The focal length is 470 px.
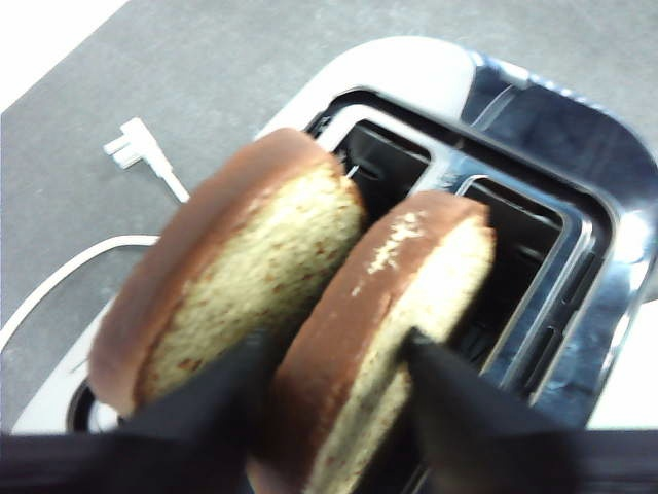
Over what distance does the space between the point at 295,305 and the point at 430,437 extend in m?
0.081

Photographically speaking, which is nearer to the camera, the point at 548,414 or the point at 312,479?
the point at 312,479

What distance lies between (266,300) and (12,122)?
0.439 m

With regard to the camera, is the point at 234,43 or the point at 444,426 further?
the point at 234,43

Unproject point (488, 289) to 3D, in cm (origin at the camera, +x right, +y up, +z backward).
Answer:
(6.0, -1.7, -18.4)

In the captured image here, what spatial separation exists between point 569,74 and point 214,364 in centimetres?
42.4

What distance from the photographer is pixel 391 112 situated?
0.631 ft

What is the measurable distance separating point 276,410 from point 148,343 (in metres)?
0.039

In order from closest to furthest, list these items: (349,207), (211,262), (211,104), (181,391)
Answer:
(181,391) → (211,262) → (349,207) → (211,104)

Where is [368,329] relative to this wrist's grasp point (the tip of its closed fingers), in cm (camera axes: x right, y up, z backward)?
(0.8, 0.7, 2.0)

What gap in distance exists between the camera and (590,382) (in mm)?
146

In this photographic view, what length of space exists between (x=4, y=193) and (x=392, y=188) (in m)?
0.396

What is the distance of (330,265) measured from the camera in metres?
0.183

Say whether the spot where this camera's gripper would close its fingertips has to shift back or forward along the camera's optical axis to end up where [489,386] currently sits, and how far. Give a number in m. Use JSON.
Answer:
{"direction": "back", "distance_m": 0.038}

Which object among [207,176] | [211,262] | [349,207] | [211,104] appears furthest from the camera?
[211,104]

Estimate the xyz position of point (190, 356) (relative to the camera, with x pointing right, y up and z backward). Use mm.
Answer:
(-43, -32, -139)

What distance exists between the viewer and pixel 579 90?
0.405m

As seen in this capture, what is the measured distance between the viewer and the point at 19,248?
0.401 metres

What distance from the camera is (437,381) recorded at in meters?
0.101

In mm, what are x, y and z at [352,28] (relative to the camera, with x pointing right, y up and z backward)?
(15, 216, -461)

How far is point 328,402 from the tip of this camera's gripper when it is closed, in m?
0.026

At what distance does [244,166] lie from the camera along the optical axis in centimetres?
13.6

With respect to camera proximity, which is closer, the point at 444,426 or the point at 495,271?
the point at 444,426

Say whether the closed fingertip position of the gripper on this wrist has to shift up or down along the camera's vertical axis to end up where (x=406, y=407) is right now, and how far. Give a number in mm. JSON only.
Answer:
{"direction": "down", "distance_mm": 24}

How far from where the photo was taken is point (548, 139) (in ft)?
0.585

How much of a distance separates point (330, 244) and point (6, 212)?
0.379 meters

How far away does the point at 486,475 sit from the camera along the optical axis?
0.260ft
